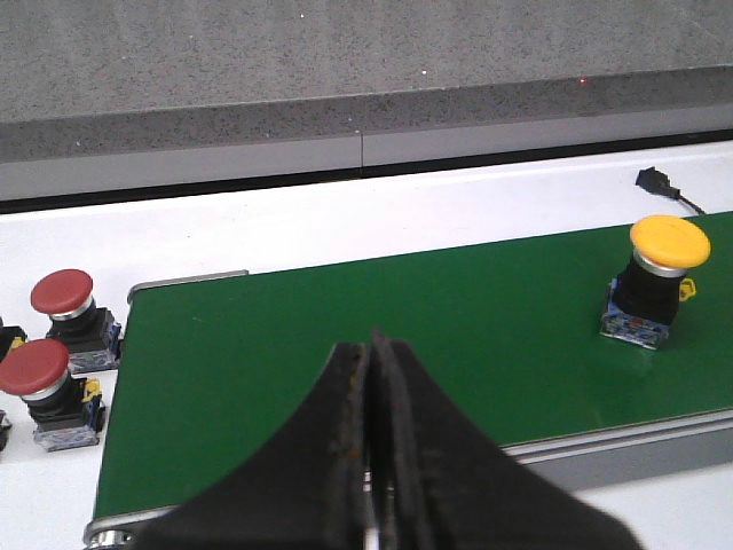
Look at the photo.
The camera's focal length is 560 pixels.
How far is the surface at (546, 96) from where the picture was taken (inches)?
21.1 in
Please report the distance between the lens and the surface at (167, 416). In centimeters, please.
30.7 cm
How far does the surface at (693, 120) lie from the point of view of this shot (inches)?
23.4 in
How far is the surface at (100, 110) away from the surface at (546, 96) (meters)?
0.405 m
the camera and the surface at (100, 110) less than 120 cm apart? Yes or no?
yes
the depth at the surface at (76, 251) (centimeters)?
50.1 cm
